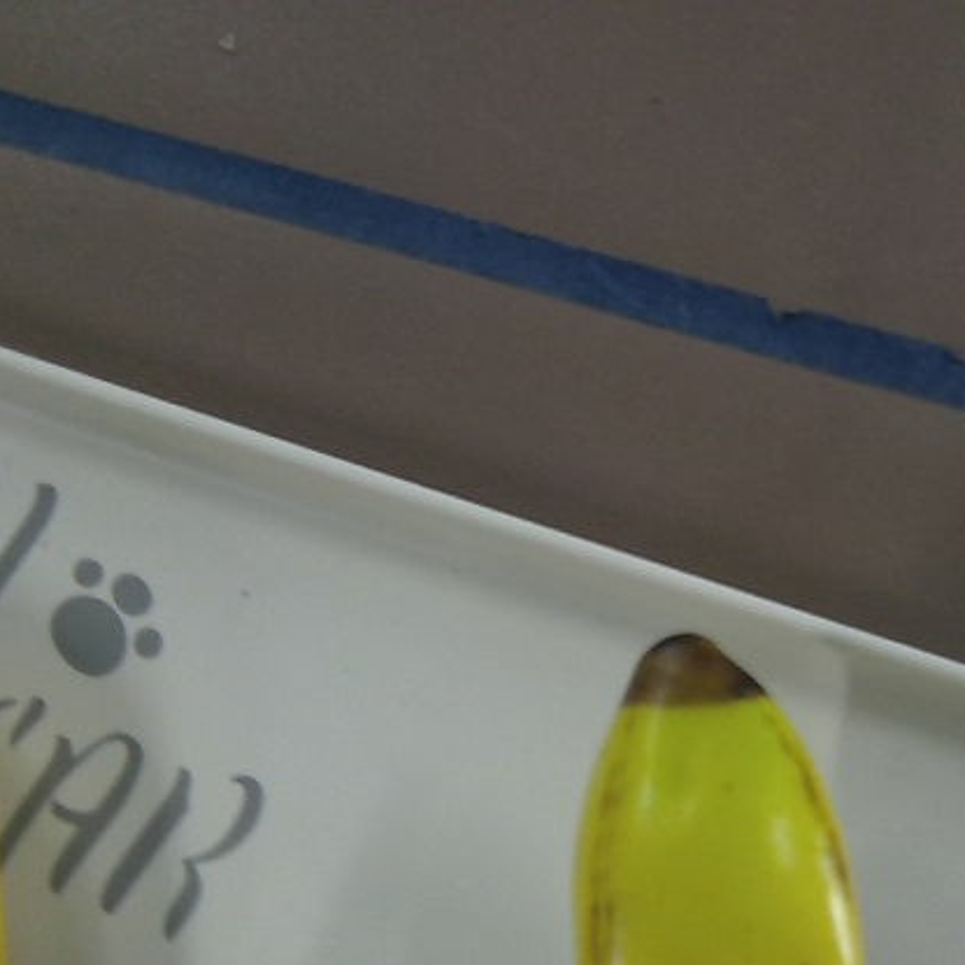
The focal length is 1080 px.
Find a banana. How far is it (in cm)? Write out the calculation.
Position in the image: (717, 928)
Edge pixels: (575, 875), (849, 875)
Apparent size = 849 - 575 = 274 px
Actual size ≈ 3.0 cm
Depth = focal length · actual size / apparent size = 1080 · 3.0 / 274 = 11.8 cm
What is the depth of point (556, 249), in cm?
18.9
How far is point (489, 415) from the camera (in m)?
0.187
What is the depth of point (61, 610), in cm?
18.5
